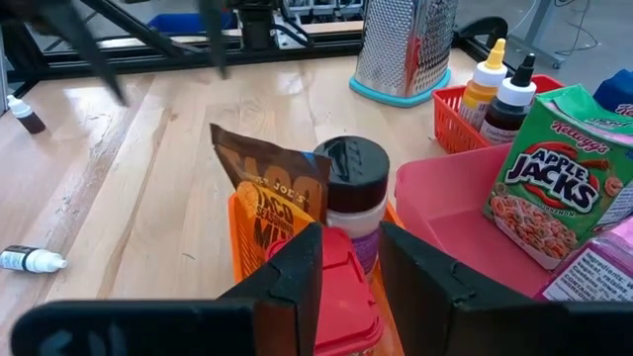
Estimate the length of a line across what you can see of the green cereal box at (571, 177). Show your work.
Real size ≈ 11.6 cm
Edge pixels: (533, 256), (605, 109)
Size in the image = √((605 − 533)² + (256 − 109)²) = 164 px
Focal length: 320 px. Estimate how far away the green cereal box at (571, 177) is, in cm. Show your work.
Depth = focal length × real size / size in the image = 320 × 11.6 / 164 = 22.6 cm
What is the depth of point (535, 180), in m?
0.234
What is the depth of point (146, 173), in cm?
34.5
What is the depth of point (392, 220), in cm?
22.0
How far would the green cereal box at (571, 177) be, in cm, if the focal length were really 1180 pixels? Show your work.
Depth = focal length × real size / size in the image = 1180 × 11.6 / 164 = 83.5 cm
